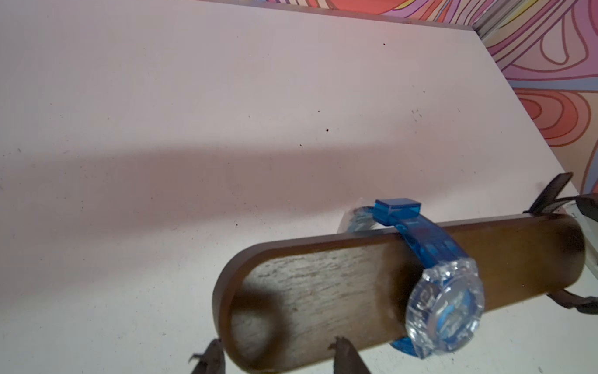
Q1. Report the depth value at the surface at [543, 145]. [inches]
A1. 23.0 inches

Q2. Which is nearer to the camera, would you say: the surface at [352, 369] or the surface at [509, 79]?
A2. the surface at [352, 369]

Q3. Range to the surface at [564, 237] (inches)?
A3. 8.2 inches

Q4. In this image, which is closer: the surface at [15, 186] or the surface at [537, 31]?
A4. the surface at [15, 186]

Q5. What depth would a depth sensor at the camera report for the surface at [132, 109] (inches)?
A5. 11.0 inches

